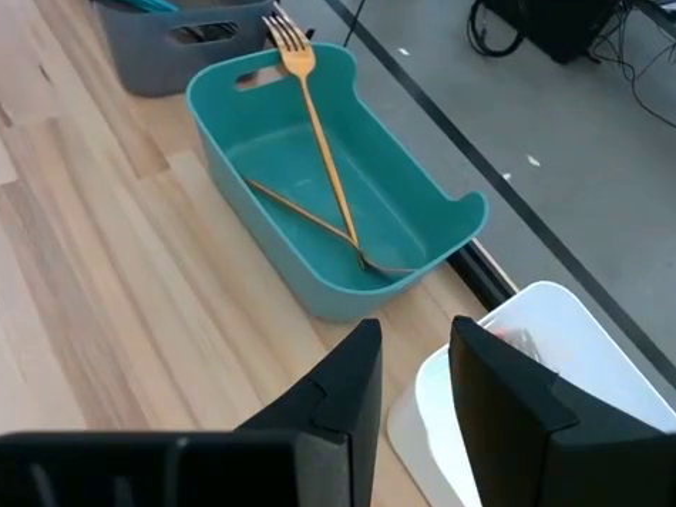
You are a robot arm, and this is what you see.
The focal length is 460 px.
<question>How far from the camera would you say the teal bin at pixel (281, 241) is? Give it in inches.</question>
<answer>Somewhere near 11.2 in.</answer>
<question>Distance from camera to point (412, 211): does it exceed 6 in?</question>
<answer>yes</answer>
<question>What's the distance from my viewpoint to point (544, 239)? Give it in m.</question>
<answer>Estimated at 1.533 m.</answer>
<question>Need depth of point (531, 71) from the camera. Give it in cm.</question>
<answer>Approximately 203.0 cm.</answer>
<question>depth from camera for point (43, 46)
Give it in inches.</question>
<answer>It's 16.4 in away.</answer>
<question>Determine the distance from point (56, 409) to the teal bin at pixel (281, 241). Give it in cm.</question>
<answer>That's roughly 15.9 cm.</answer>
